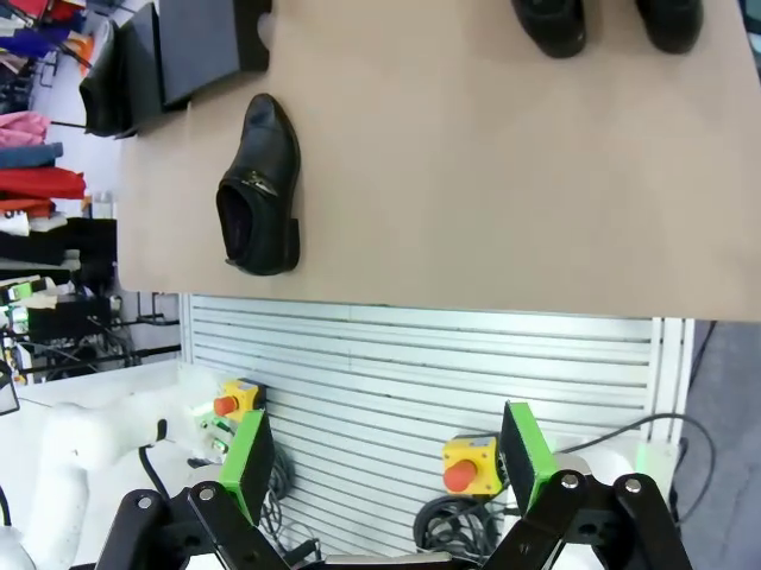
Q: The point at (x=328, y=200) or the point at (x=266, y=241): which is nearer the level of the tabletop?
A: The point at (x=328, y=200).
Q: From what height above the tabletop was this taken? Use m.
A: Approximately 0.456 m.
